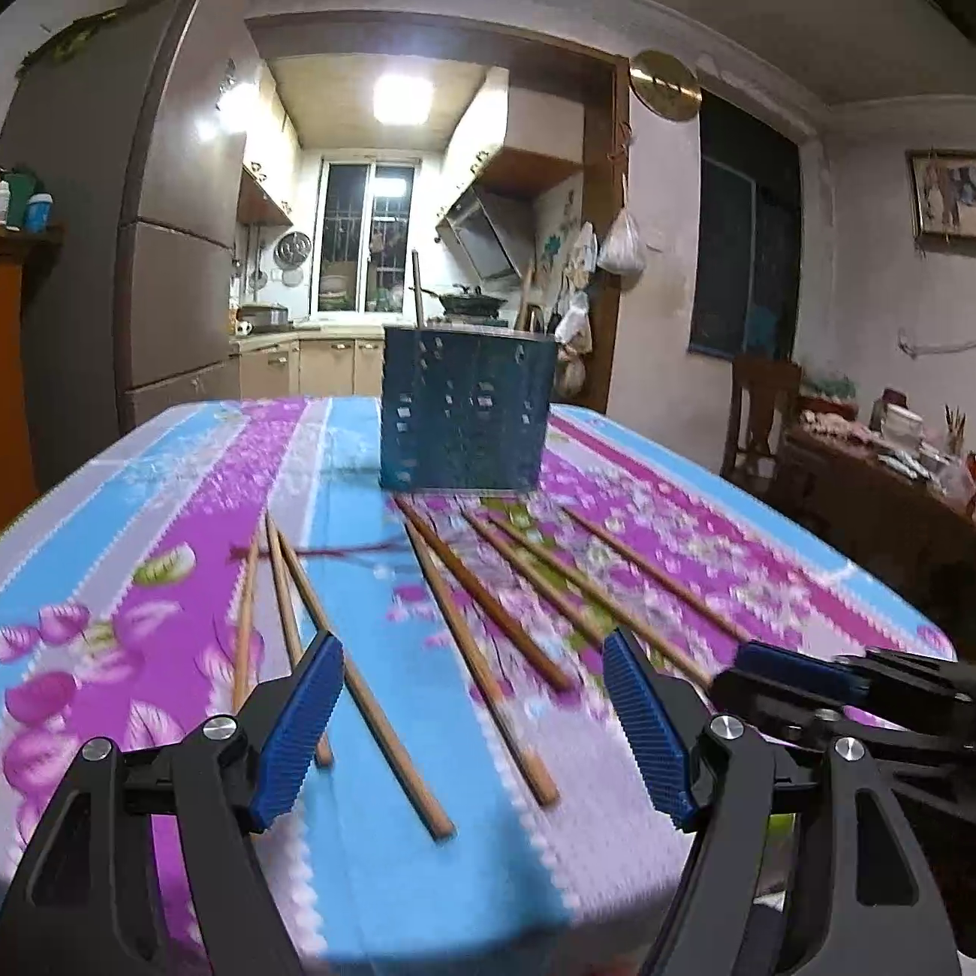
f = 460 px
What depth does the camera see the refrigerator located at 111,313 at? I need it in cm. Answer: The camera is separated from the refrigerator located at 111,313 by 64.1 cm.
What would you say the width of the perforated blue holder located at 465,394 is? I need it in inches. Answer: The perforated blue holder located at 465,394 is approximately 5.5 in in width.
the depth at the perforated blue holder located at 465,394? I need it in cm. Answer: The perforated blue holder located at 465,394 has a depth from the camera of 36.1 cm.
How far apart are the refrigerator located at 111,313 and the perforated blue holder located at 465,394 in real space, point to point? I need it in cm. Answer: Between the refrigerator located at 111,313 and the perforated blue holder located at 465,394, the distance is 80.9 cm.
